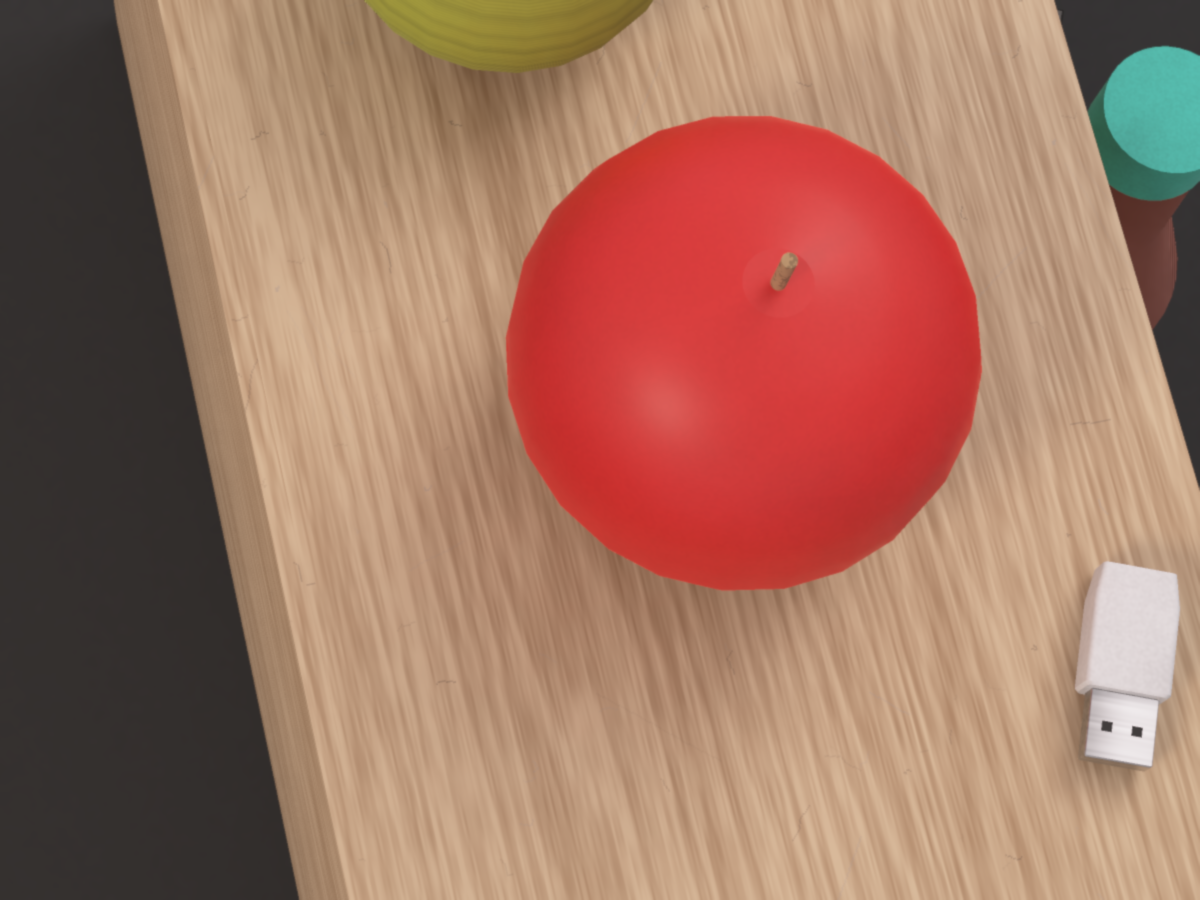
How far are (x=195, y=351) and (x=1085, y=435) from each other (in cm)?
29.0

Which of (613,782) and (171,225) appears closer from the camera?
(613,782)

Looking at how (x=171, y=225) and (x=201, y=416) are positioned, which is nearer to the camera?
(x=171, y=225)

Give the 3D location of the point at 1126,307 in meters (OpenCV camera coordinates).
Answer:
(0.095, -0.026, 0.511)

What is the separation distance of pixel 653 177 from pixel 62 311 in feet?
1.37

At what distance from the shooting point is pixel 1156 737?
49.0cm

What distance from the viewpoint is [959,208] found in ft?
1.68

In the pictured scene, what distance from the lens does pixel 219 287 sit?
494 millimetres

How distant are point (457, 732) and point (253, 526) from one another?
100mm

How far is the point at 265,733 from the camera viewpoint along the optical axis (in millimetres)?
791

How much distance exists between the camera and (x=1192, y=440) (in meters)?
0.85

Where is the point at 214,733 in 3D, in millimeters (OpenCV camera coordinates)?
(-108, 80, 796)

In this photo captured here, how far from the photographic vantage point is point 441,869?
18.54 inches

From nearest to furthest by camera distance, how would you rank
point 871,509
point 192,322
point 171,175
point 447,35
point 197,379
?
point 871,509 < point 447,35 < point 171,175 < point 192,322 < point 197,379

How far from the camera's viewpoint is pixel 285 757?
654mm

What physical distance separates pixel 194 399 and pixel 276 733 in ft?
0.54

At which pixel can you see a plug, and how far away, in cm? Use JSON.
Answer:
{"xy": [1126, 662], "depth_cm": 48.3}

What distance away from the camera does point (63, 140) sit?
2.752 feet
